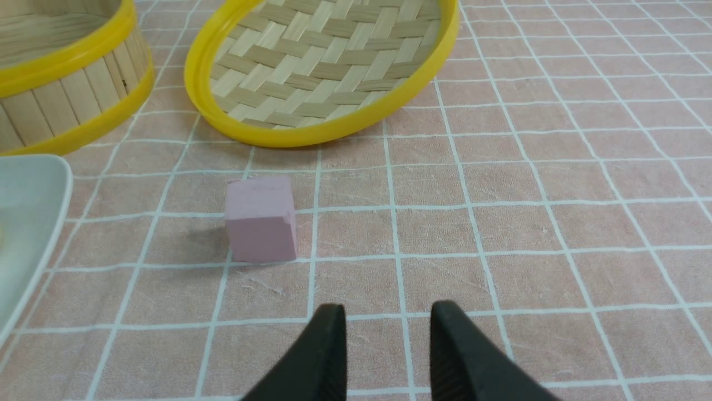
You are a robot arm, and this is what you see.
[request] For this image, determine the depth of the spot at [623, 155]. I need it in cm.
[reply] It's about 35.2 cm away.
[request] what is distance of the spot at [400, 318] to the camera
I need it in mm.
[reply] About 257 mm from the camera.
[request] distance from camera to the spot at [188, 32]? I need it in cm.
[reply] It's 51.2 cm away.
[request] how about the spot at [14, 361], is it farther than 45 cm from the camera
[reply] No
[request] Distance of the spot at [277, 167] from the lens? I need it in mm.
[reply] 349 mm from the camera.
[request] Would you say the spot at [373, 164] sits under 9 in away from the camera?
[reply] No
